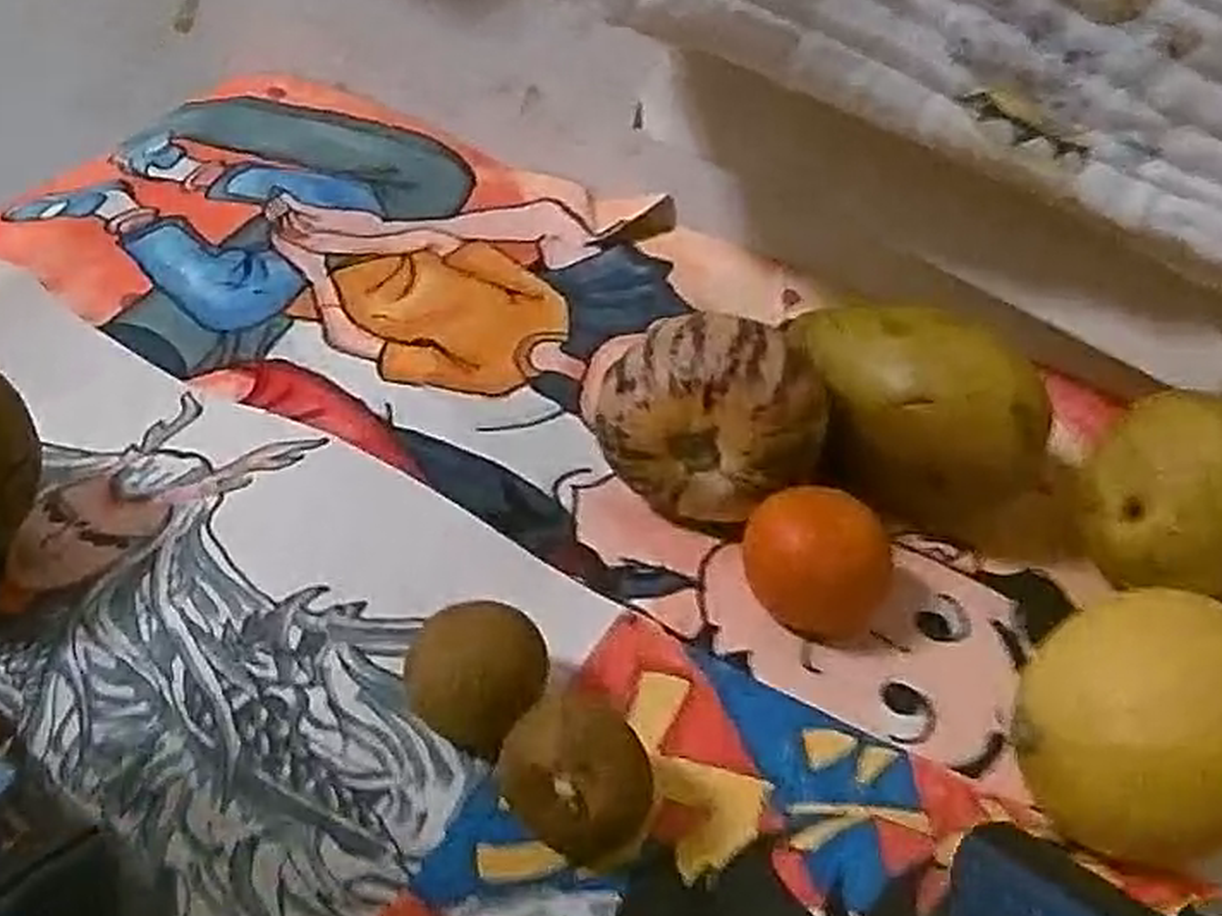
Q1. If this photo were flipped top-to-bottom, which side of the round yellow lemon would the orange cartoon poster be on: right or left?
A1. left

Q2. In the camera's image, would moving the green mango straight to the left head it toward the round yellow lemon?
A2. no

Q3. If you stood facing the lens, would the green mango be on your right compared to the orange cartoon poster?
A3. no

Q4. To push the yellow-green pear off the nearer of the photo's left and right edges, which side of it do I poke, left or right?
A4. left

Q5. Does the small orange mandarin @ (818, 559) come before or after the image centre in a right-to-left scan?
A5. before

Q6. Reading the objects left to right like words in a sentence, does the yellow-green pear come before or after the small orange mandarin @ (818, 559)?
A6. after

